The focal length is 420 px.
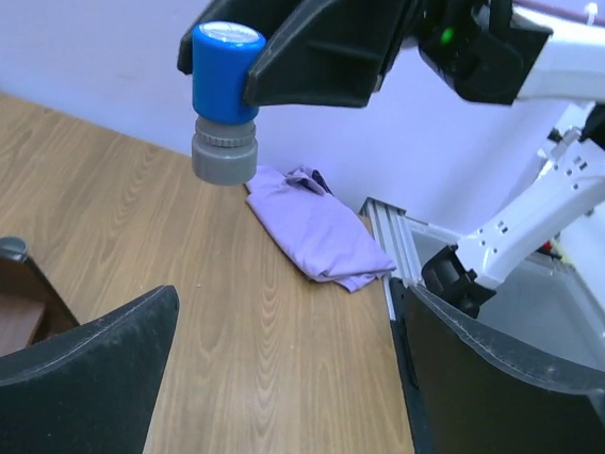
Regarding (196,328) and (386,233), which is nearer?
(196,328)

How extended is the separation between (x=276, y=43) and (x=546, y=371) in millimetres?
135

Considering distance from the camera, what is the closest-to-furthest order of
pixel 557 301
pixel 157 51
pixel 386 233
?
pixel 157 51 < pixel 386 233 < pixel 557 301

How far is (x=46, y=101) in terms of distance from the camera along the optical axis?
0.715 m

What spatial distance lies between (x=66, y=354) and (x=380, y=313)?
575 millimetres

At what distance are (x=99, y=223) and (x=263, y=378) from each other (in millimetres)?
290

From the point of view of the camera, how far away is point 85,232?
1.710 feet

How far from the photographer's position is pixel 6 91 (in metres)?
0.703

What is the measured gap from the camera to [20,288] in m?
0.328

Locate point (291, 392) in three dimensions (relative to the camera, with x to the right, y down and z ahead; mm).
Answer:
(-13, 189, 468)

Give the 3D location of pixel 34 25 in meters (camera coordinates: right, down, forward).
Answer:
(-0.406, -0.306, 0.643)

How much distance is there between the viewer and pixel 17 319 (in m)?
0.322

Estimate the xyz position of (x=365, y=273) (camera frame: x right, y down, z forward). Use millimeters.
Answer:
(101, 74, 662)

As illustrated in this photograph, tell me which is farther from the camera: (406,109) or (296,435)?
(406,109)

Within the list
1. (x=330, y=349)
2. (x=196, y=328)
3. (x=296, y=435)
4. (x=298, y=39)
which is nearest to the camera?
(x=298, y=39)

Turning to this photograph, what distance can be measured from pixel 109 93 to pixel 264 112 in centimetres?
26.2

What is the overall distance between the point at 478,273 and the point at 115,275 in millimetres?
435

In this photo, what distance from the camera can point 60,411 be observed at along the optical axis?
0.080m

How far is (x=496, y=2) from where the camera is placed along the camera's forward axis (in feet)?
0.871

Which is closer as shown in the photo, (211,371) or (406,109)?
(211,371)

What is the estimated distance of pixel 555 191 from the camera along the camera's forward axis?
45.9 cm

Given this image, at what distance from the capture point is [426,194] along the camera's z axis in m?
0.851

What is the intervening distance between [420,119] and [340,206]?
0.687 ft
